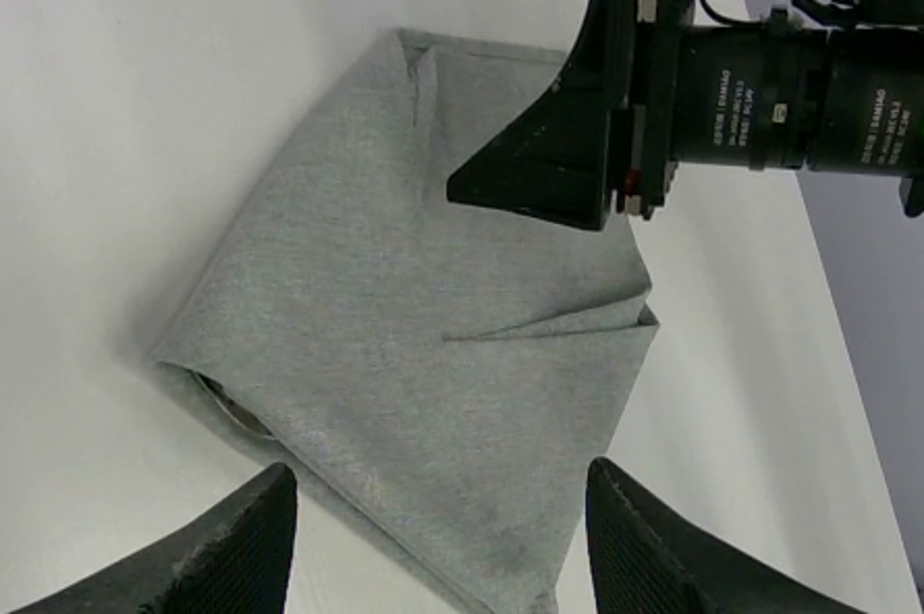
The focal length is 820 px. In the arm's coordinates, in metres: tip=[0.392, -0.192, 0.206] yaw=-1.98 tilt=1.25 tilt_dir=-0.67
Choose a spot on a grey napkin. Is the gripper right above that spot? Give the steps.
Grey napkin: pixel (437, 353)
Where the gripper would land: (105, 536)
Offset right in the image ≈ 0.152 m
Offset up in the image ≈ 0.097 m
Image right, in the arm's axes = (cos(yaw), sin(yaw)) = (cos(-1.98), sin(-1.98)) = (-0.398, -0.917)
Image up, in the arm's axes = (-sin(yaw), cos(yaw)) = (0.917, -0.398)
Move = offset right × image right + offset up × image up = 0.152 × (-0.398, -0.917) + 0.097 × (0.917, -0.398) = (0.028, -0.178) m
Goal = tip + move = (0.392, -0.192) + (0.028, -0.178) = (0.420, -0.370) m
Length of the move = √(0.028² + (-0.178)²) = 0.180 m
Lined up (within 0.02 m)? 0.180 ≥ 0.02, so no
